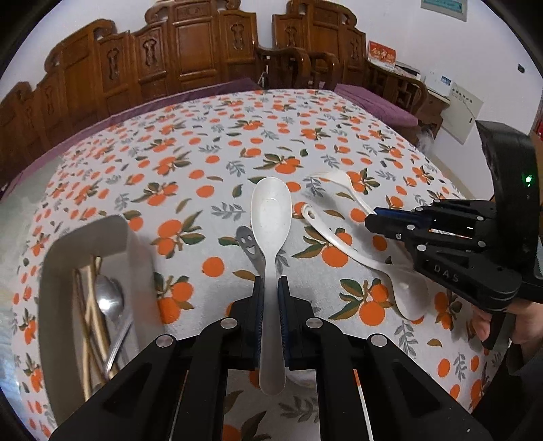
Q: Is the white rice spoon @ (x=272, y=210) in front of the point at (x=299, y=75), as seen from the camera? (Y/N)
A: Y
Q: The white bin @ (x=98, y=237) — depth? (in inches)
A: About 6.1 in
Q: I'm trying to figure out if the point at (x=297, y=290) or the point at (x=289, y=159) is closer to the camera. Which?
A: The point at (x=297, y=290)
